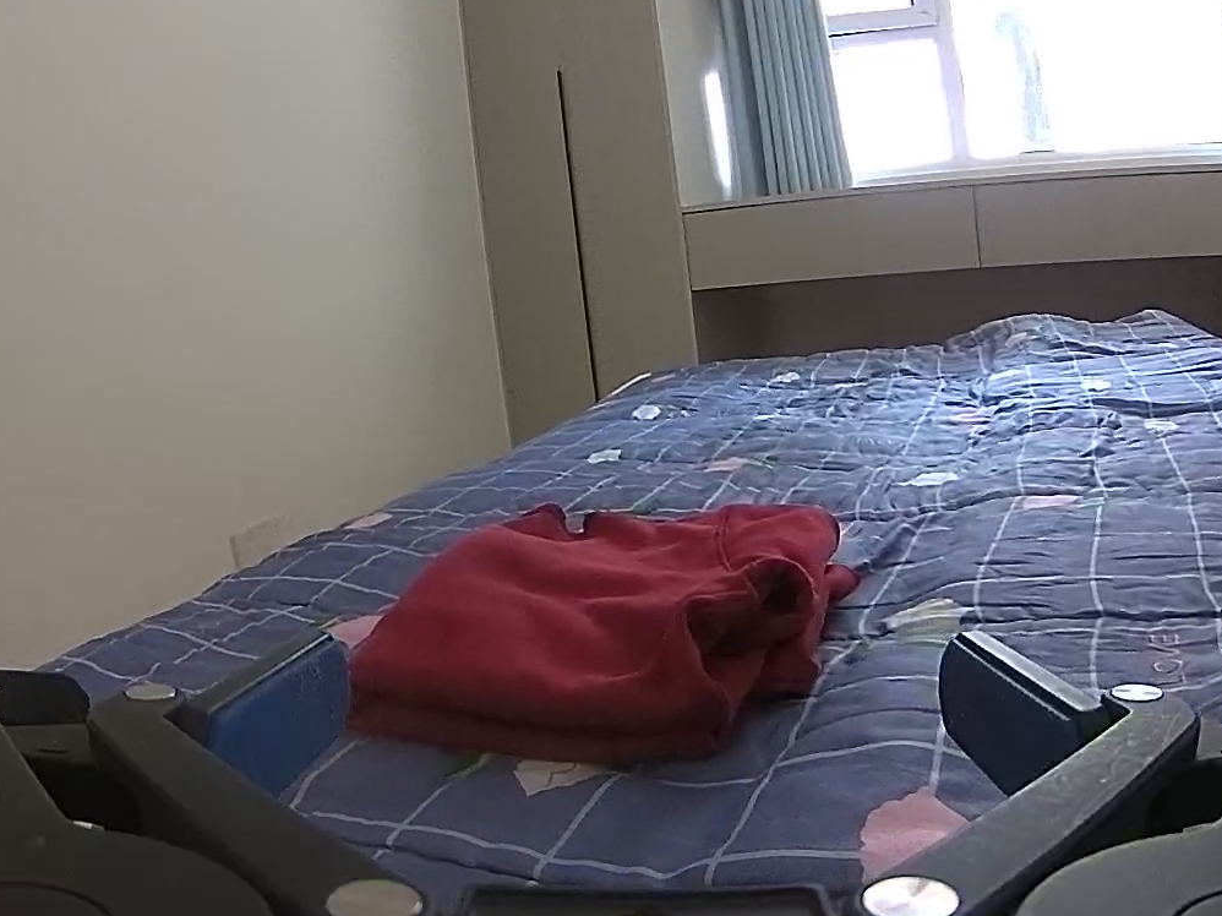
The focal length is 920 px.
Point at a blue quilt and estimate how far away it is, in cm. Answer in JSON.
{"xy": [1125, 501], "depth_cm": 60.2}
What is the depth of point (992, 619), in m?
0.47
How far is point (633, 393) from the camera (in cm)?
142.7
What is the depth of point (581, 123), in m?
2.21
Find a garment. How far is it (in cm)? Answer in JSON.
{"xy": [622, 638], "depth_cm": 43.2}
